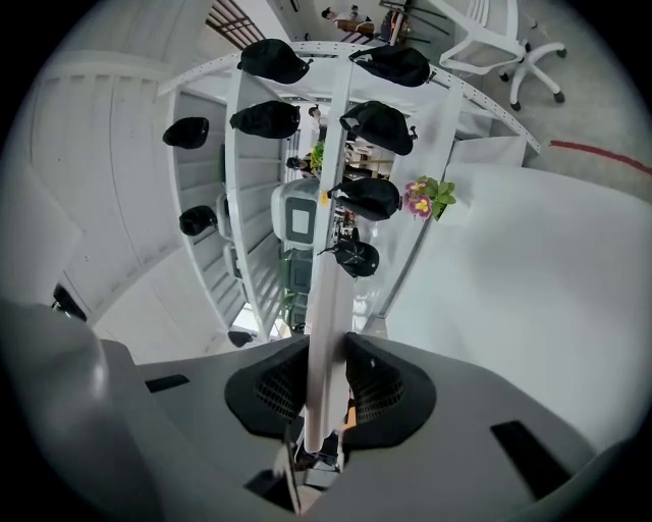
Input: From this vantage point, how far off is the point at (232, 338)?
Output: Around 47.2 inches.
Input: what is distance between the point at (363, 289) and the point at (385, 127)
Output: Around 41.7 inches.
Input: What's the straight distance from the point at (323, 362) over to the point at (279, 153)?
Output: Around 49.3 inches.
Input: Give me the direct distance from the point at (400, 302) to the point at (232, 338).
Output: Around 57.5 inches.
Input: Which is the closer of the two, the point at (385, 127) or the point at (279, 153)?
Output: The point at (385, 127).
